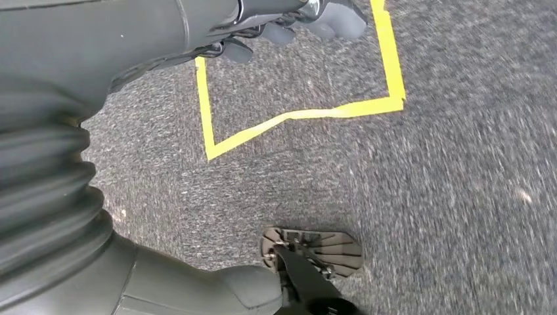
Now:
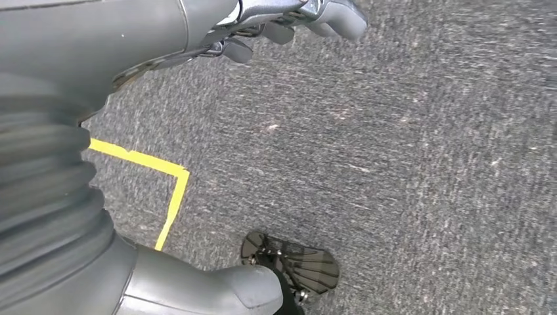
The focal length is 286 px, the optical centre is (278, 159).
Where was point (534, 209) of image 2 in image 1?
out of view
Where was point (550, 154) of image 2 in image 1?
out of view
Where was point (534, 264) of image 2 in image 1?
out of view
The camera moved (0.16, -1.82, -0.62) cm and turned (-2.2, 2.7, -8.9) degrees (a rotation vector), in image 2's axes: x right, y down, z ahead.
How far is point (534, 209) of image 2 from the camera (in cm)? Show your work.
In image 1: out of view, so can't triangulate
Depth by eye ~ 33.5 cm
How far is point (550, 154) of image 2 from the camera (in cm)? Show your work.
In image 1: out of view, so can't triangulate
Depth by eye ~ 33.5 cm
